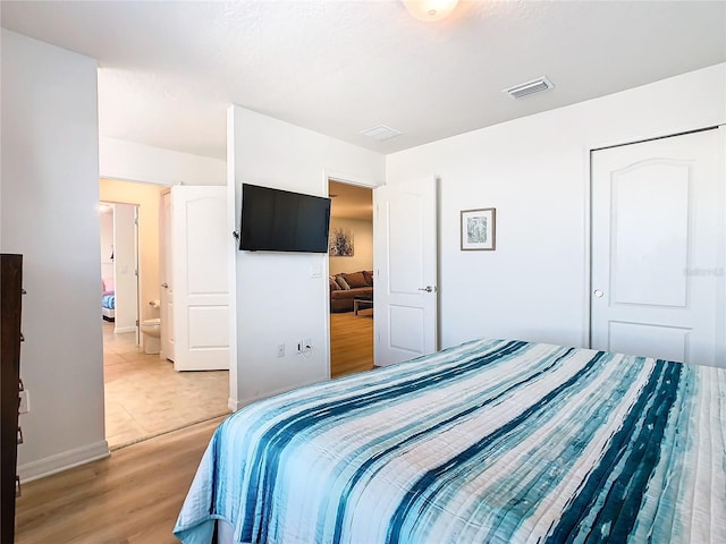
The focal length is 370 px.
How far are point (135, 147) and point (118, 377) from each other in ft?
7.65

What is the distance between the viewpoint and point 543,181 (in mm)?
3072

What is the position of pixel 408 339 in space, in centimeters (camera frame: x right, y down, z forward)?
(48, 71, 388)

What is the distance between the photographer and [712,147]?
2.38 m

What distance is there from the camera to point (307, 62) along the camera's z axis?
226cm

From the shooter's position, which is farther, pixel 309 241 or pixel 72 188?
pixel 309 241

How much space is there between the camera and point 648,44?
2.10 meters

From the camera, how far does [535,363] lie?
6.02 ft

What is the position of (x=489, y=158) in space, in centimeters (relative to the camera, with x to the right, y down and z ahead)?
(115, -104, 339)

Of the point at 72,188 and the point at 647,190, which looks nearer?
the point at 72,188

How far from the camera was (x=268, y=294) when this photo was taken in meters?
3.12

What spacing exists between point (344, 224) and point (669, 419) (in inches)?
355

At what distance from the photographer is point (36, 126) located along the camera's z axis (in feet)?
6.63

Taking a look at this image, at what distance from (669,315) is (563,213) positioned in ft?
3.31

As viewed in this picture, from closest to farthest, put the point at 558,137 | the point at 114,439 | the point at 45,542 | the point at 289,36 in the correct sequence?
1. the point at 45,542
2. the point at 289,36
3. the point at 114,439
4. the point at 558,137

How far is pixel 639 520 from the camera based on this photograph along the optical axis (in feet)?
2.38

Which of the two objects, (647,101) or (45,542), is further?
(647,101)

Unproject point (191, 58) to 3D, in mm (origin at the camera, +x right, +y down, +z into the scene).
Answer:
(-1024, -1275, 2213)

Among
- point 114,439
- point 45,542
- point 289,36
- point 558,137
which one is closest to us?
point 45,542

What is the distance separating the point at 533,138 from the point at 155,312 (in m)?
5.11

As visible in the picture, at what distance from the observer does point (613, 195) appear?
276 cm

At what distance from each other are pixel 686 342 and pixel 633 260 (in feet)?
2.08

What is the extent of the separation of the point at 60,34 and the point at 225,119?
4.21ft
